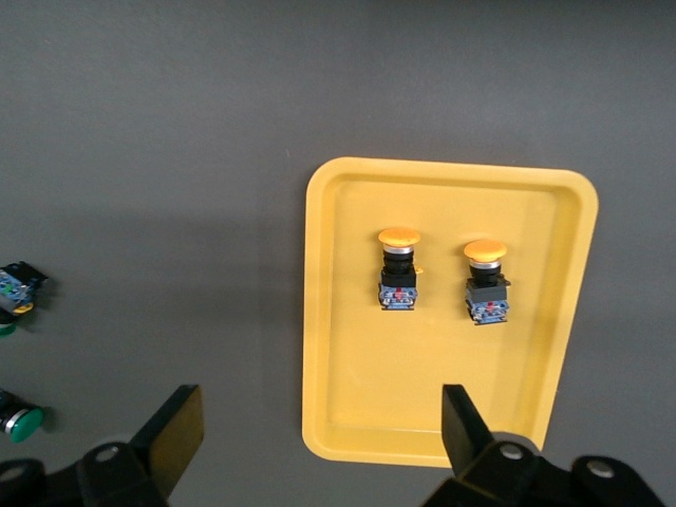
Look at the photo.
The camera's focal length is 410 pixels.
Q1. Were the yellow button at (484, 250) exchanged with an item placed at the very middle of the picture, in which direction, left or right, would the item be carried?
A1. Right

Q2. To slide the yellow button at (484, 250) toward the centre of the photo, which side of it should I push, right or left?
A2. Right

